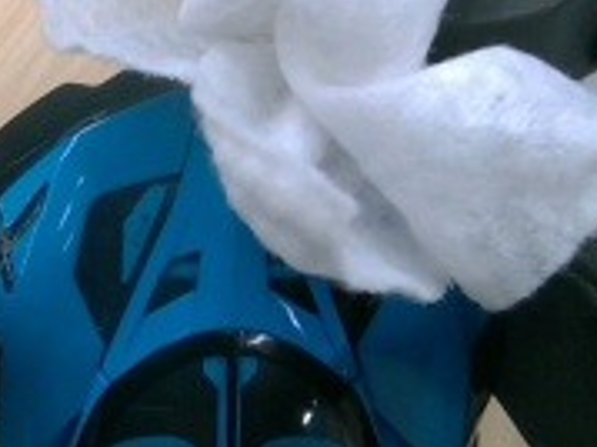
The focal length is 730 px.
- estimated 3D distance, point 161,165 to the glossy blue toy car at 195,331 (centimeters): 1.9
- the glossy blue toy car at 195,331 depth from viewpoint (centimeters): 7.6
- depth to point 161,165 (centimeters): 7.9
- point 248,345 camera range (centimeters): 7.6
